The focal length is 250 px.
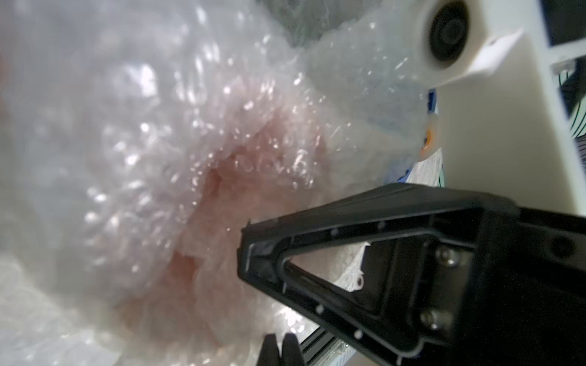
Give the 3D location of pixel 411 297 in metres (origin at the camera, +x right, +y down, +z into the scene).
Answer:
(0.044, 0.040, 0.092)

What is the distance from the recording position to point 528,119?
9.3cm

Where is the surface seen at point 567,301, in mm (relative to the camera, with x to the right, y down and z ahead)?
(76, 31, 71)

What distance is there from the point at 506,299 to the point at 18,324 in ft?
0.688

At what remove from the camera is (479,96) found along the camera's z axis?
0.104 meters

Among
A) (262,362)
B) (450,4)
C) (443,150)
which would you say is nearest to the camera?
(262,362)

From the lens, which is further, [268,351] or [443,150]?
[443,150]

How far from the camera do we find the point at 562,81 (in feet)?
0.300

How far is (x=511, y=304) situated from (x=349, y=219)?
0.056 meters

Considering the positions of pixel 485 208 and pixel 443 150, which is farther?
pixel 443 150

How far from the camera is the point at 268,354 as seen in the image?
0.249 ft

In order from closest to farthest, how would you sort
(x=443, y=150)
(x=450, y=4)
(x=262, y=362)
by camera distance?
(x=262, y=362) → (x=450, y=4) → (x=443, y=150)

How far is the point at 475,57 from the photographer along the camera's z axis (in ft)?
0.300

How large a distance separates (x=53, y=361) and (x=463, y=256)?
0.206 meters

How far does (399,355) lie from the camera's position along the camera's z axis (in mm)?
85

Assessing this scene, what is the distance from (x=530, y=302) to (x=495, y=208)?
0.091ft

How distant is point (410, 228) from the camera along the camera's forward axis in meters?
0.088

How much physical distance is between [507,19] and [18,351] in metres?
0.245

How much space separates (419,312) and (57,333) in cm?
18.0

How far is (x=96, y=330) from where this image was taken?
130 mm

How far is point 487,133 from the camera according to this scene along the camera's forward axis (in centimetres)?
10.5

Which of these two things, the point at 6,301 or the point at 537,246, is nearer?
the point at 537,246

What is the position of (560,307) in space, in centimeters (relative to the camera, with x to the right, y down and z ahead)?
(7.5, 3.3, 7.2)
